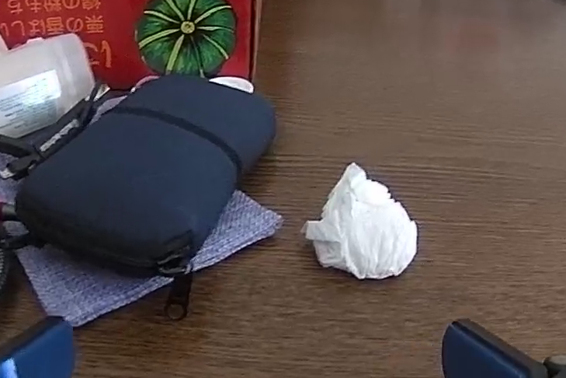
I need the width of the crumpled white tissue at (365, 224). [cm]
4.0 cm
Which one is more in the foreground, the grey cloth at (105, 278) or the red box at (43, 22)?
the grey cloth
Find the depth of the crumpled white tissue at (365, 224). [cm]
21.2 cm
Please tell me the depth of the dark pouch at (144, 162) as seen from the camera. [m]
0.210 m
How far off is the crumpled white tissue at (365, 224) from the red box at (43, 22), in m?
0.226 m
